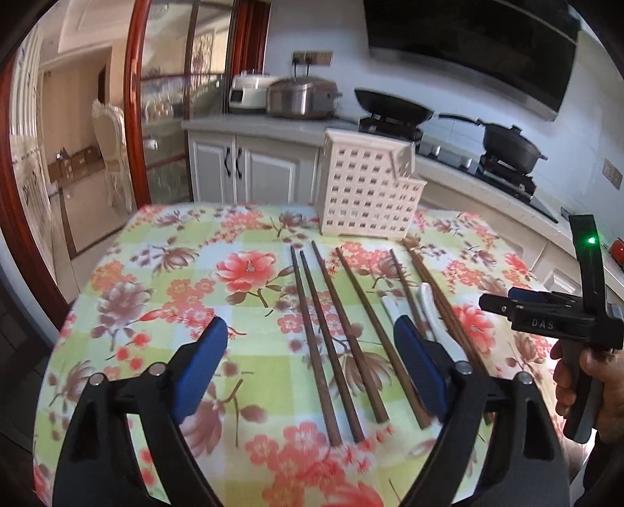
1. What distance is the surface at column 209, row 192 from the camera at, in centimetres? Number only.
108.6
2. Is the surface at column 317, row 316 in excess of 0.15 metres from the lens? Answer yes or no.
Yes.
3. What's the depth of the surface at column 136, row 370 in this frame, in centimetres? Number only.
15.9
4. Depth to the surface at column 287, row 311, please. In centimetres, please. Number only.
24.4
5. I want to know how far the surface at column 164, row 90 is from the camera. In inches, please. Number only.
33.7
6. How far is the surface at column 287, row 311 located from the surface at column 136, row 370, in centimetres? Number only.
16.7
